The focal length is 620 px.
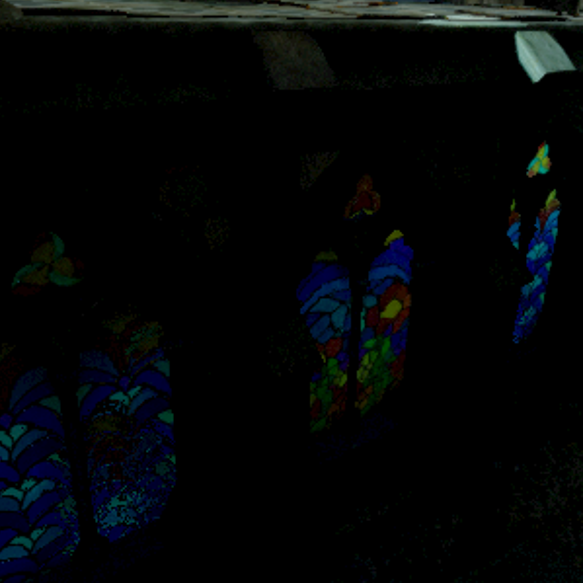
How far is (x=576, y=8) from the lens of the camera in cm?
912

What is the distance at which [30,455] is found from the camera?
1921 cm

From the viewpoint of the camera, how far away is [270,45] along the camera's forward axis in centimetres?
452

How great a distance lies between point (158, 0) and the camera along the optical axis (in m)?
5.95

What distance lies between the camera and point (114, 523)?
7081 millimetres

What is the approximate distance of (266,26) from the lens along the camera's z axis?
4.56 metres
